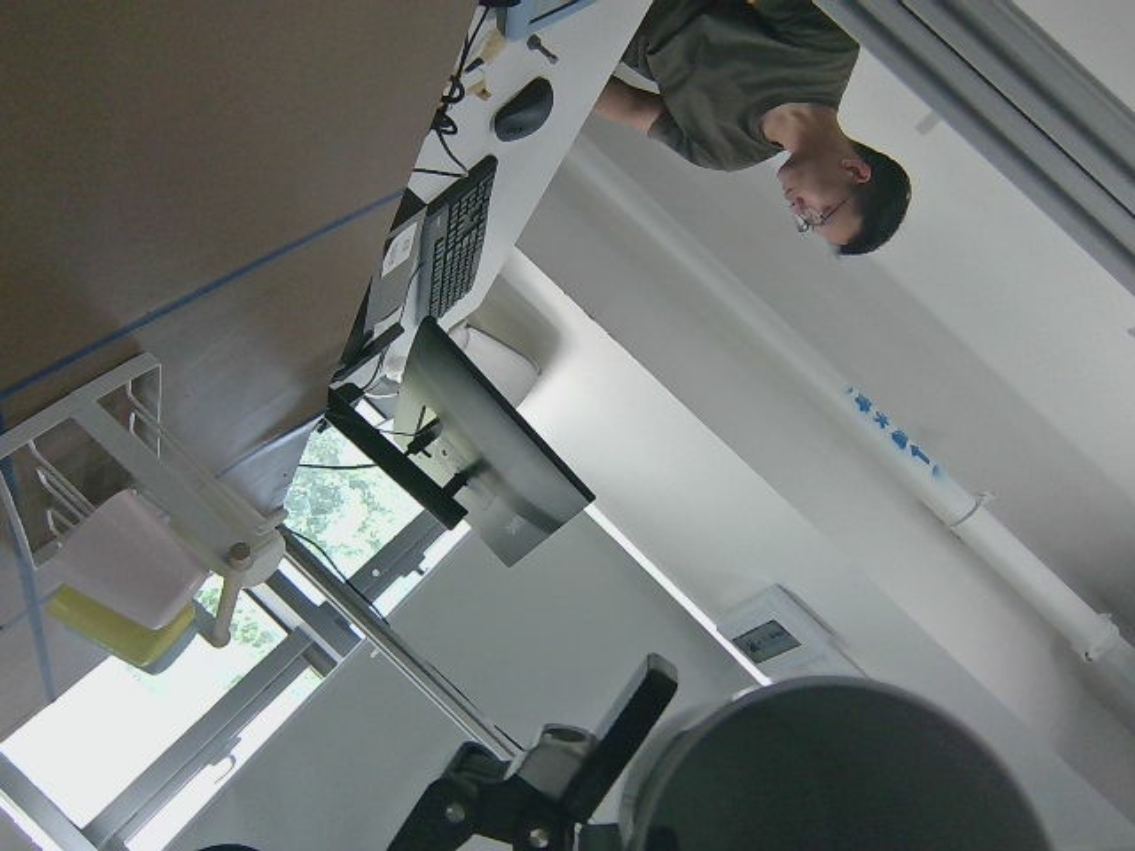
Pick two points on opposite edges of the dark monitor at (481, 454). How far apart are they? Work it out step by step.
True size ≈ 30.9 cm
Endpoints: (405, 370), (552, 532)
Apparent size = √((552 - 405)² + (532 - 370)²) = 219 px
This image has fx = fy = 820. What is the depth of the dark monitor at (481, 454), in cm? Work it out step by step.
Distance = focal length · true size / apparent size = 820 · 30.9 / 219 = 115.7 cm
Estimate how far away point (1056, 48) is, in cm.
44.0
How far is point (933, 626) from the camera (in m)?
2.377
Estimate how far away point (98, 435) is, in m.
0.585
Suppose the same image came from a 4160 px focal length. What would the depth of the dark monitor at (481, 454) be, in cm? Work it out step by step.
Distance = focal length · true size / apparent size = 4160 · 30.9 / 219 = 587.0 cm
